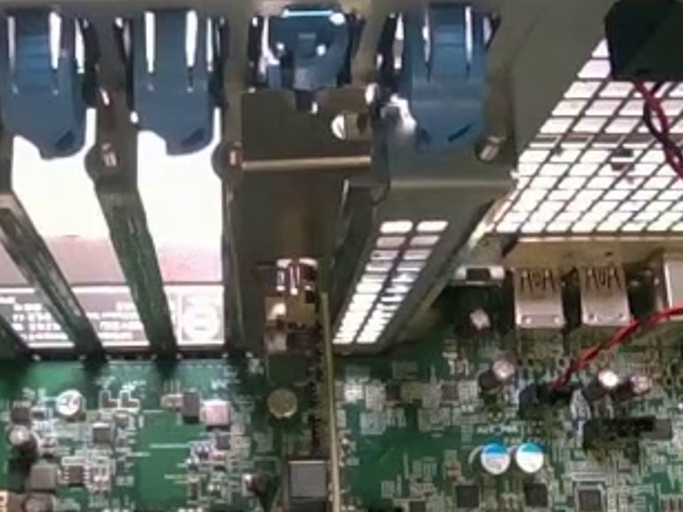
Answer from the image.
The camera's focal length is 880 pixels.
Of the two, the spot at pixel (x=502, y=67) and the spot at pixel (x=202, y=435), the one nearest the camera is the spot at pixel (x=502, y=67).
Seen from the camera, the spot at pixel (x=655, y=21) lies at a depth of 12.3cm.
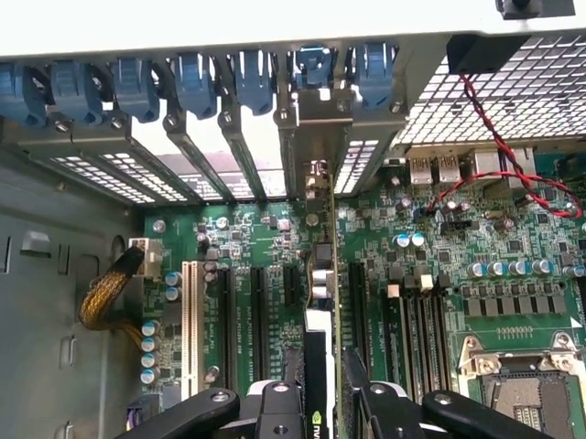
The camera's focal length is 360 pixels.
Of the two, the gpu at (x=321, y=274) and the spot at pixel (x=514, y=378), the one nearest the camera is the gpu at (x=321, y=274).
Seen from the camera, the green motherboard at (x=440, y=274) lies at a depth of 21.1cm.
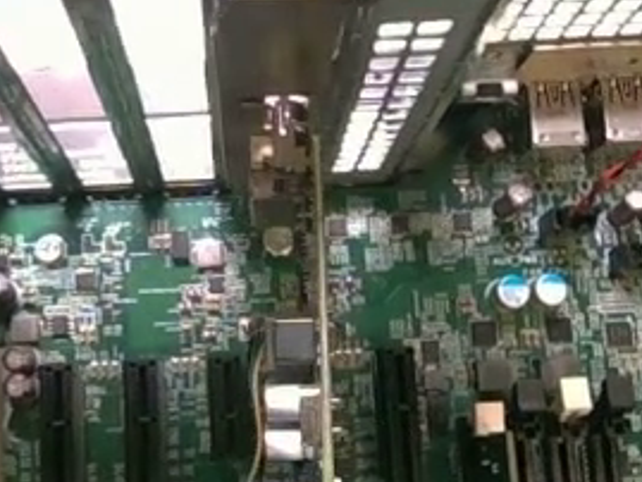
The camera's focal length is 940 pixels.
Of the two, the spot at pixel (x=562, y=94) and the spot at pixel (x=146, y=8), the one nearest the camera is the spot at pixel (x=146, y=8).
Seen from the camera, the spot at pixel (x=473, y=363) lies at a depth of 23.6cm.
